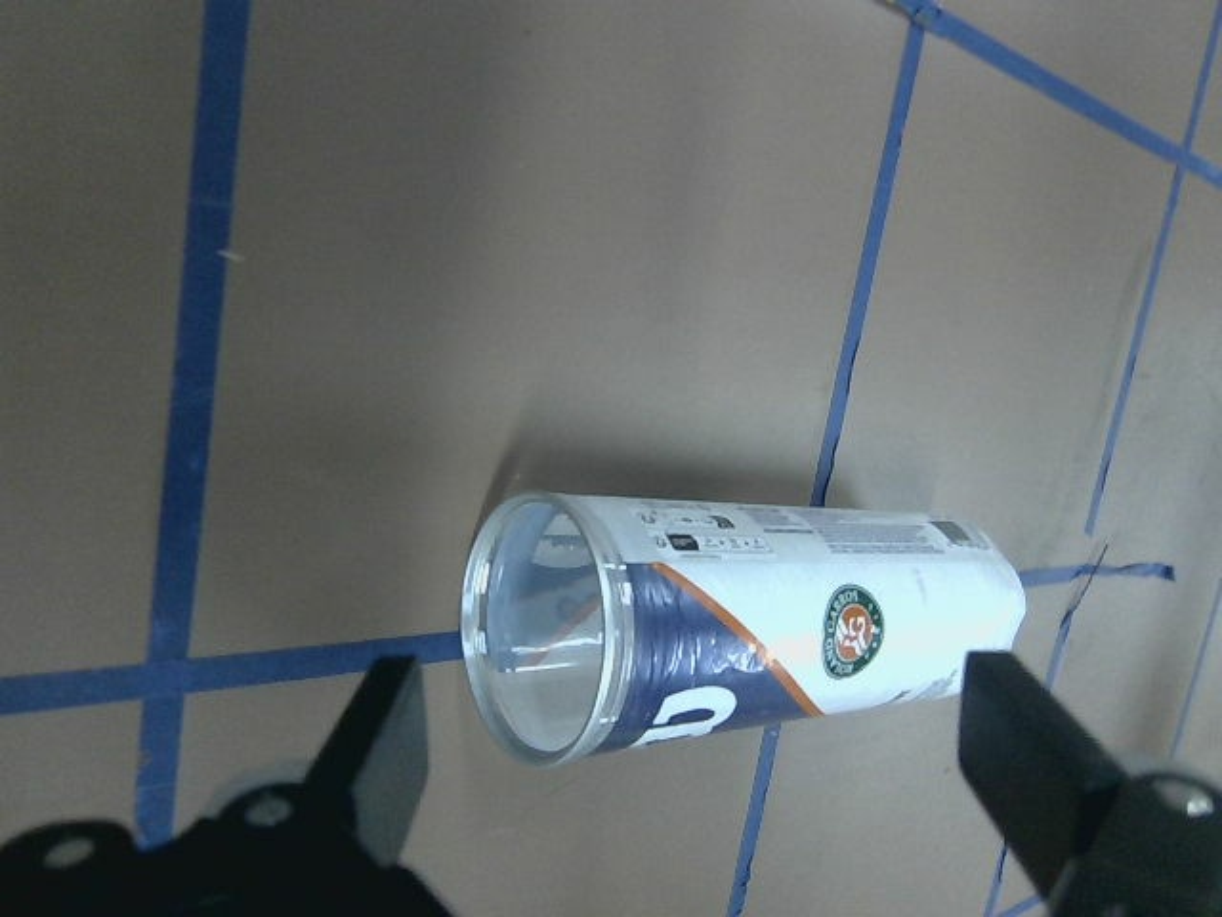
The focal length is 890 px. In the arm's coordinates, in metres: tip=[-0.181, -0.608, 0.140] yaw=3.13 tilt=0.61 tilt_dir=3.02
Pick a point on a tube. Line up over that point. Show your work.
Tube: pixel (747, 619)
Spot straight below the gripper: (422, 493)
Gap right in the image ≈ 0.065 m
Gap up in the image ≈ -0.031 m
Image right, in the arm's axes = (cos(yaw), sin(yaw)) = (cos(3.13), sin(3.13)) = (-1.000, 0.012)
Image up, in the arm's axes = (-sin(yaw), cos(yaw)) = (-0.012, -1.000)
Move = gap right · image right + gap up · image up = 0.065 · (-1.000, 0.012) + (-0.031) · (-0.012, -1.000) = (-0.065, 0.032) m
Goal = tip + move = (-0.181, -0.608) + (-0.065, 0.032) = (-0.246, -0.576) m
Distance to move = √((-0.065)² + 0.032²) = 0.072 m
Already lined up (within 0.02 m)? 0.072 ≥ 0.02, so no
